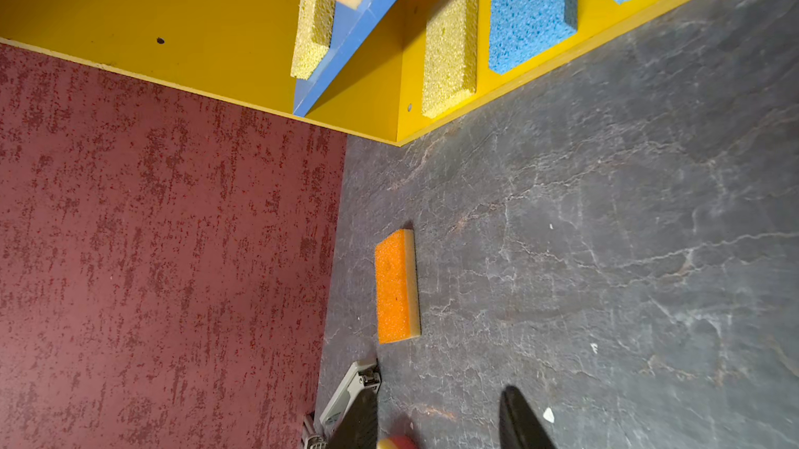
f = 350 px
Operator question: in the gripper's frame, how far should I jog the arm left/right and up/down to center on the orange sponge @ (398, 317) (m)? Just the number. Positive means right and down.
(-0.039, 0.189)
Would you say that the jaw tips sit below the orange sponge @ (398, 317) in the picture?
yes
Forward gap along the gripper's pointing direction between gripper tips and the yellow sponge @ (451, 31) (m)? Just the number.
0.332
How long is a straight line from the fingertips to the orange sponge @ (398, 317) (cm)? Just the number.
30.8
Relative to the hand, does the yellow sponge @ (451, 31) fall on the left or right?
right
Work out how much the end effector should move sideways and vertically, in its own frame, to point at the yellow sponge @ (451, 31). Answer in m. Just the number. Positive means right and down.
(0.017, -0.079)
